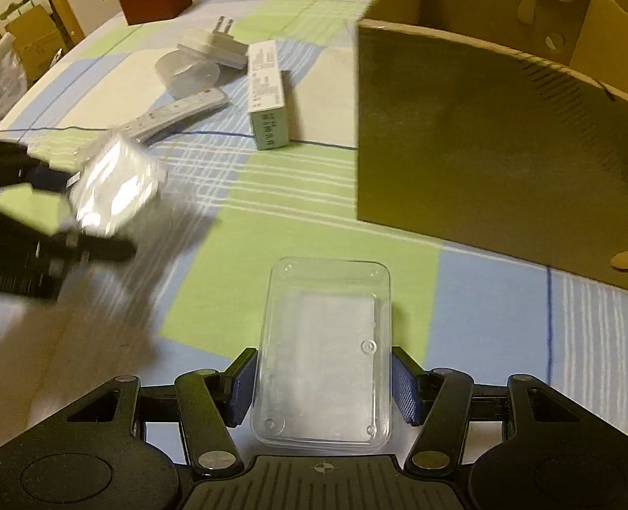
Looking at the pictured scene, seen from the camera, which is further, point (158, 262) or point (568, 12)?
point (568, 12)

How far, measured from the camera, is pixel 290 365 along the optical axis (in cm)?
12.8

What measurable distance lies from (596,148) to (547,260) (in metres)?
0.09

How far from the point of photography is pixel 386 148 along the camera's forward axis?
17.5cm

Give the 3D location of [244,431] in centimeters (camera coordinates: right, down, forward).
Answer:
(-3.2, 8.0, 15.1)

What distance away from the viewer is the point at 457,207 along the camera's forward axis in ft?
0.63

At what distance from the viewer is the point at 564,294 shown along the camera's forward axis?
19.0 centimetres

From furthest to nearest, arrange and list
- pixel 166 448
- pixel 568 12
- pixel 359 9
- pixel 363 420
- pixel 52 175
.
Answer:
pixel 359 9 > pixel 568 12 > pixel 52 175 > pixel 166 448 > pixel 363 420

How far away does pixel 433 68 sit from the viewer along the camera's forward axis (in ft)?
0.42

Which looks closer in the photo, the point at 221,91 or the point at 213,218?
the point at 213,218

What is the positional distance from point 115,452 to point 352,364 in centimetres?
9.1

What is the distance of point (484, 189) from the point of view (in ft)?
0.57

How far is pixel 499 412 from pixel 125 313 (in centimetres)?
20.9

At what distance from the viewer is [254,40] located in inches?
15.29

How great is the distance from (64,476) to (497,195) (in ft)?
0.66

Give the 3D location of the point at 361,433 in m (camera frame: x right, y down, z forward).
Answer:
(0.016, 0.062, 0.115)

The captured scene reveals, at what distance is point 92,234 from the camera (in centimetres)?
16.9
